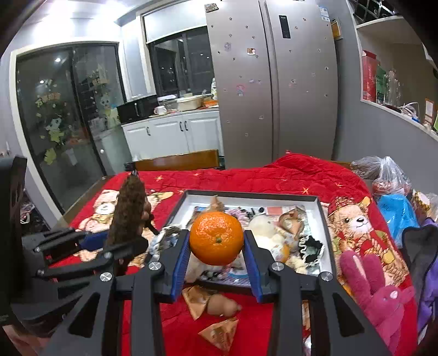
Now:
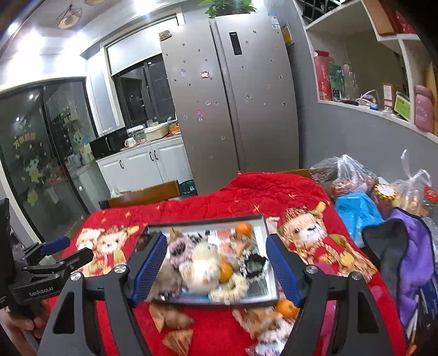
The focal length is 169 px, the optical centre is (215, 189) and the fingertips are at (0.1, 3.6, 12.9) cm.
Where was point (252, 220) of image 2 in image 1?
[305, 202]
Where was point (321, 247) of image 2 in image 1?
[368, 240]
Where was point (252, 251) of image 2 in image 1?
[305, 234]
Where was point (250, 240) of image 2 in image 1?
[304, 222]
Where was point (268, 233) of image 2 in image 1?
[323, 217]
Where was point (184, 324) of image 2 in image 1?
[230, 312]
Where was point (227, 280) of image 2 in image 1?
[284, 262]
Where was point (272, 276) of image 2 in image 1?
[325, 262]
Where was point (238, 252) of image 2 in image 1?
[294, 232]
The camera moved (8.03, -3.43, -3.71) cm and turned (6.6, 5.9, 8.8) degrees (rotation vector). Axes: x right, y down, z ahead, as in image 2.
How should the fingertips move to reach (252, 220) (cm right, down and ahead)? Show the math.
Match in image 1: (305, 202)
Lens distortion: too large to triangulate
Estimated depth ~ 38.2 cm
Right of the camera ~ 8.7 cm
Down from the camera ~ 7.4 cm
Offset = (right, down, depth) - fingertips = (8.7, 7.4, 38.2) - (0.1, 3.6, 12.9) = (8.6, 3.8, 25.3) cm
Between the fingers? no
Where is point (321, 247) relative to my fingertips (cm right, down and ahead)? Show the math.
Match in image 1: (368, 240)
Lens distortion: too large to triangulate
Estimated depth ~ 27.3 cm
Right of the camera ~ 21.1 cm
Down from the camera ~ 11.6 cm
Offset = (right, down, depth) - fingertips = (21.1, 11.6, 27.3) - (0.1, 3.6, 12.9) = (21.0, 8.0, 14.4) cm
Between the fingers? no
